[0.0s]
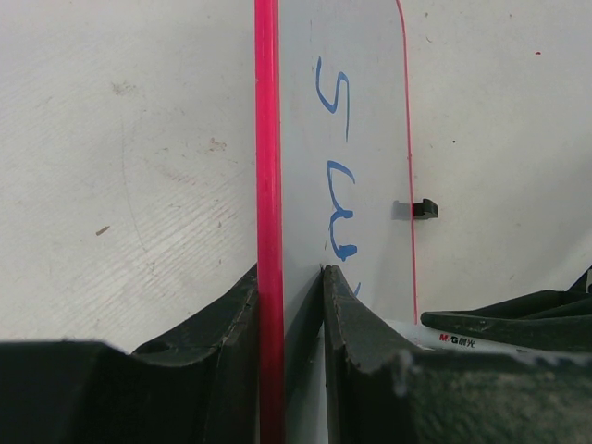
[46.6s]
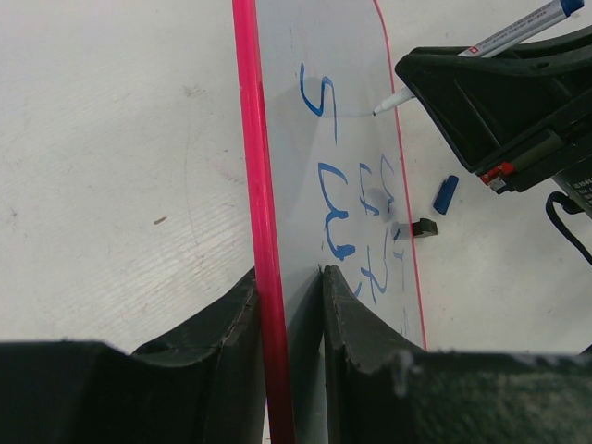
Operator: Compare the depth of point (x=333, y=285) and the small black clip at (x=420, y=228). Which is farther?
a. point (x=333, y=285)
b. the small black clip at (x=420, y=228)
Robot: b
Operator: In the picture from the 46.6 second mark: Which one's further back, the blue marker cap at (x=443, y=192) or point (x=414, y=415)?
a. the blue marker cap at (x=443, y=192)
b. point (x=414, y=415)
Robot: a
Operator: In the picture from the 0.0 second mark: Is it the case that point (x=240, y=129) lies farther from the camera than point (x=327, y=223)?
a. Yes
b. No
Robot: a
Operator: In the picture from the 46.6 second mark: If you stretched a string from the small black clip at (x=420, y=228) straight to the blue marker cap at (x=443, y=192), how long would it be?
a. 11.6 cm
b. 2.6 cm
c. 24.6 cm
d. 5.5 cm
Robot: d
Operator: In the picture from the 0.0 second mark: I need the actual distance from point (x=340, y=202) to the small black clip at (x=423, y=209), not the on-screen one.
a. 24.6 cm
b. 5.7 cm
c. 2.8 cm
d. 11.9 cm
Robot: a
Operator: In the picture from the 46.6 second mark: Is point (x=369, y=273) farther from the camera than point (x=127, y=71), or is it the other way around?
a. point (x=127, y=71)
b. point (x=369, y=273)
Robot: a
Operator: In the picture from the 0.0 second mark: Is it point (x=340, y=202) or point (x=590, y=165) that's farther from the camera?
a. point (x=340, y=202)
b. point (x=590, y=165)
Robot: b
